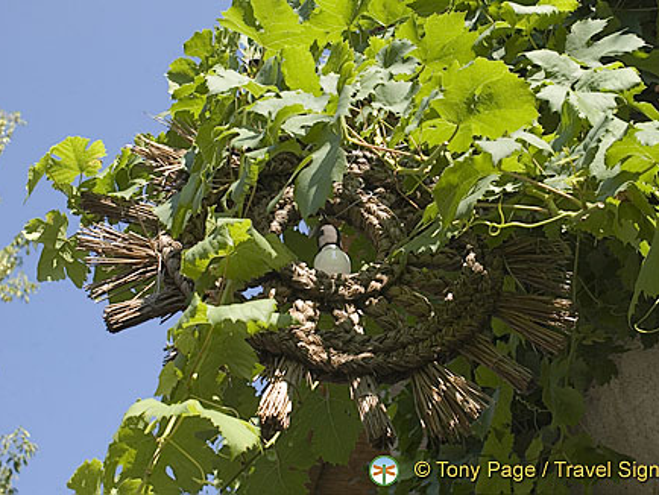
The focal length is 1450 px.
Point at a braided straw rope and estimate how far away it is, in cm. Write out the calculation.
Position in the image: (380, 296)
Edge pixels: (79, 237), (562, 342)
Apparent size = √((562 - 79)² + (342 - 237)²) = 494 px
Physical size ≈ 72.4 cm
Distance from the camera = focal length × physical size / apparent size = 1450 × 72.4 / 494 = 212.5 cm
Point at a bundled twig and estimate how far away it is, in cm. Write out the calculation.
Position in the image: (143, 308)
Edge pixels: (105, 321), (186, 298)
Apparent size = √((186 - 105)² + (321 - 298)²) = 84 px
Physical size ≈ 12.3 cm
Distance from the camera = focal length × physical size / apparent size = 1450 × 12.3 / 84 = 212.3 cm
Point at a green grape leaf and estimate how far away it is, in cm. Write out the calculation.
Position in the image: (195, 409)
Edge pixels: (135, 403), (258, 438)
Apparent size = √((258 - 135)² + (438 - 403)²) = 128 px
Physical size ≈ 16.5 cm
Distance from the camera = focal length × physical size / apparent size = 1450 × 16.5 / 128 = 186.9 cm
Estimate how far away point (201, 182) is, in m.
2.130
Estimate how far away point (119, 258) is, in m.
2.212
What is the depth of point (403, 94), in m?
2.101
